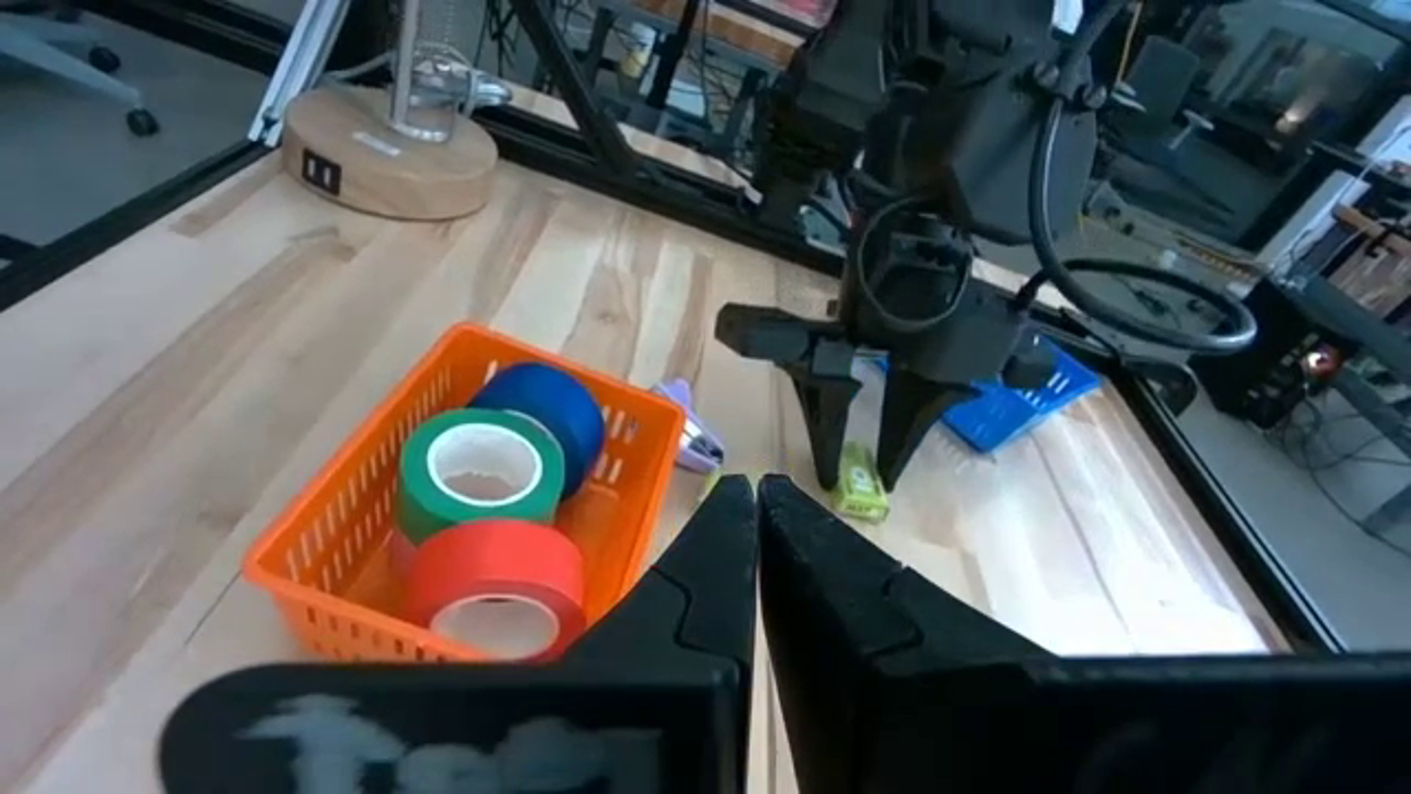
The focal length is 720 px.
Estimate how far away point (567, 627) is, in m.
0.239
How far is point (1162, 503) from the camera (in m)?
0.534
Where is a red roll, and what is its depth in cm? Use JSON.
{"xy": [497, 583], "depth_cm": 22.4}
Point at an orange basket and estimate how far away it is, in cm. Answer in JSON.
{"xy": [334, 541], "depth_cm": 25.0}
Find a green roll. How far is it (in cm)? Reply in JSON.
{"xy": [481, 468], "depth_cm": 27.5}
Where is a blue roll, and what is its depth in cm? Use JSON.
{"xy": [547, 413], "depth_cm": 29.9}
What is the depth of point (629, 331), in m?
0.466
